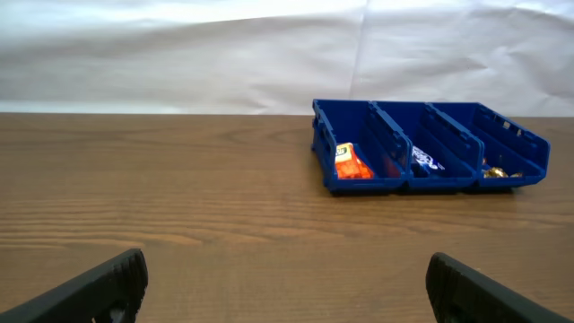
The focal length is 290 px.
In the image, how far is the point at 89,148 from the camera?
45.5 cm

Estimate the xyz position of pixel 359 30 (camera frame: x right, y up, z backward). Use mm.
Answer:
(142, 238, -521)

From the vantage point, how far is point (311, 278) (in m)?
0.280

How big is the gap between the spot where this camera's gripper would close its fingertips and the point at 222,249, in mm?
222

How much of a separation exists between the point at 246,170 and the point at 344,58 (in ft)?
0.964

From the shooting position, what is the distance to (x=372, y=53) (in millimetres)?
545

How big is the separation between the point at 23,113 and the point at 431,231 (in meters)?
0.719

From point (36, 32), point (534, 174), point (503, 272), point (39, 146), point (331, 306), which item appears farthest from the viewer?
point (36, 32)

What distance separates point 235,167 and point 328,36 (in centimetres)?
29.5

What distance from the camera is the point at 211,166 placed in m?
0.433

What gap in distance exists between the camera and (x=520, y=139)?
0.400 meters

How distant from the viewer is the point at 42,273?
26.7 centimetres

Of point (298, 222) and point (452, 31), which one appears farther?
point (452, 31)

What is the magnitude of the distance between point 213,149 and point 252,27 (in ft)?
0.742

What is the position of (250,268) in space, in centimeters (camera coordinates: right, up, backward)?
(-2.9, -10.4, -28.5)

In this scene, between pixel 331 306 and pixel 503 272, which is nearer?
pixel 331 306

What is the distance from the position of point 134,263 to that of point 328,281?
0.223 metres

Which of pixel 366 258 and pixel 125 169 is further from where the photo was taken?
pixel 125 169

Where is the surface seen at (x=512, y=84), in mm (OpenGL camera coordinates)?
(481, 161, -597)

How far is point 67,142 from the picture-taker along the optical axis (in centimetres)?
46.8

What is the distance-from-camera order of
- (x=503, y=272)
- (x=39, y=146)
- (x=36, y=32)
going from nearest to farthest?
(x=503, y=272), (x=39, y=146), (x=36, y=32)

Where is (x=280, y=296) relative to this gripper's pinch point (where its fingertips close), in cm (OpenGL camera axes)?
(-0.1, -8.6, -16.6)

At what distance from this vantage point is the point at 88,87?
1.776 feet

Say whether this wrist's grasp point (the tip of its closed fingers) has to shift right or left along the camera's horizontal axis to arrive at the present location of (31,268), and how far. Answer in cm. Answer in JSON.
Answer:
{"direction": "left", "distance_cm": 23.4}

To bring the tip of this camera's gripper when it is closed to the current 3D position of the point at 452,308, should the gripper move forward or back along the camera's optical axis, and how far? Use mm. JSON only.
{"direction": "back", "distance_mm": 19}

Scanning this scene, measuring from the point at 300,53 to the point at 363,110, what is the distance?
6.55 inches

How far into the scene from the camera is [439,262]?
0.086 meters
